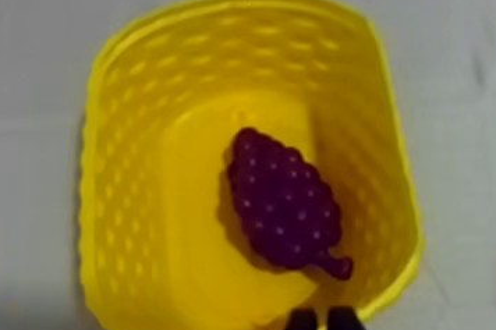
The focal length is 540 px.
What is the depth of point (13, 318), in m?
0.383
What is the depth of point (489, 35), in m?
0.469
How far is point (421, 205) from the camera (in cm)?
41.6
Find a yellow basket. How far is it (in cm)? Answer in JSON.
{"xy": [257, 59], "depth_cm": 40.6}
